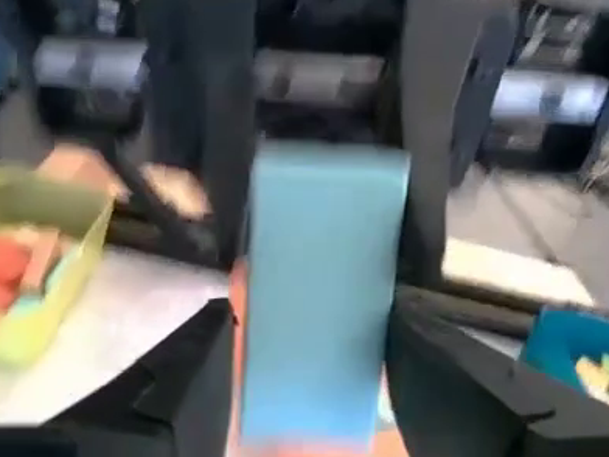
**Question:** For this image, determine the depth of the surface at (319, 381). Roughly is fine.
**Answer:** Relative to the camera, the surface at (319, 381) sits at a depth of 10 cm.

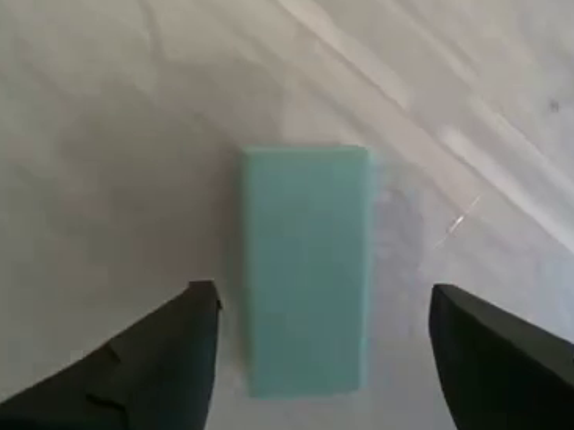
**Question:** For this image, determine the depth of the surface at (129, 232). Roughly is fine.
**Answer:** Relative to the camera, the surface at (129, 232) sits at a depth of 14 cm.

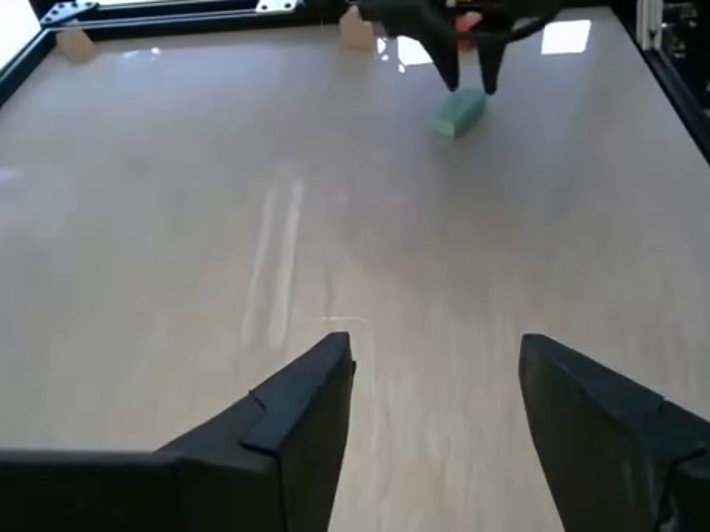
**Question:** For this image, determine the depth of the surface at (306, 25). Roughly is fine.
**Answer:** Relative to the camera, the surface at (306, 25) sits at a depth of 64 cm.

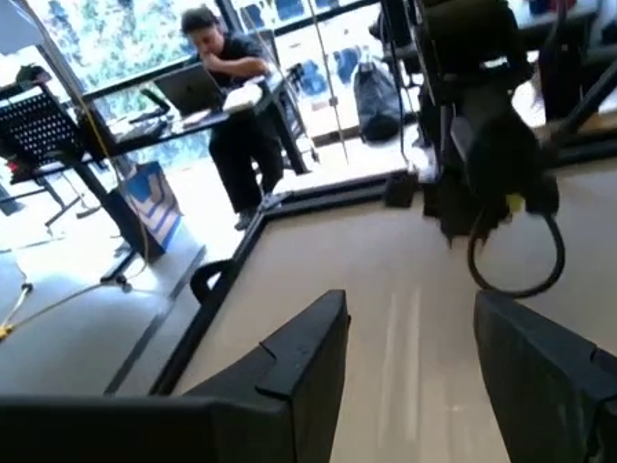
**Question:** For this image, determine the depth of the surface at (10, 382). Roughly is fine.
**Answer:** Relative to the camera, the surface at (10, 382) sits at a depth of 255 cm.

